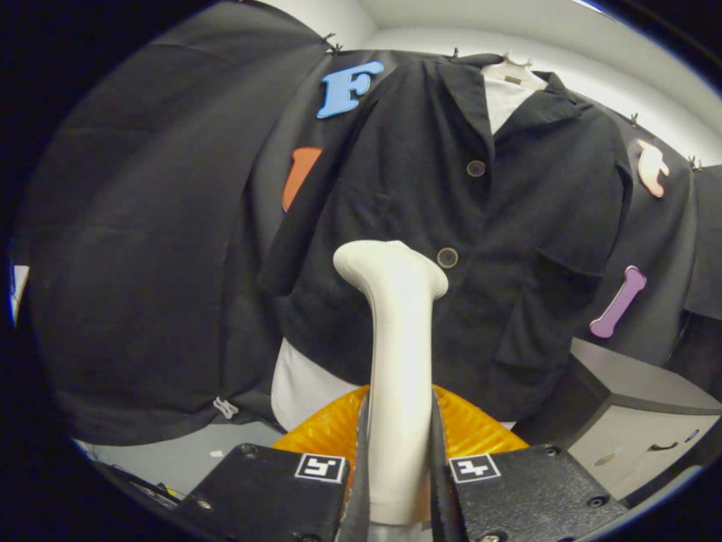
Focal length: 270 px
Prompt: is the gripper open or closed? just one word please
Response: closed

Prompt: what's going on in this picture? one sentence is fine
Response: a gripper is holding a white handheld tool with a wide head in front of a dark jacket and a white garment hanging against a black cloth backdrop with colorful letters on it.

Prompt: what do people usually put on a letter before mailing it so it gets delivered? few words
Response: a stamp and an address

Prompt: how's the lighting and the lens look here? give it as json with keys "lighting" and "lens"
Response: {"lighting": "bright enough to see clearly", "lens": "wide fisheye with dark corners"}

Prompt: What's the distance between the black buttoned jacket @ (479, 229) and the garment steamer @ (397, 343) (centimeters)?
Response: 6.5

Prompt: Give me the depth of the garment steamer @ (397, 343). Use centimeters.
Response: 10.0

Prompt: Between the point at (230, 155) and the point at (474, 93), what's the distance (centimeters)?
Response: 33.6

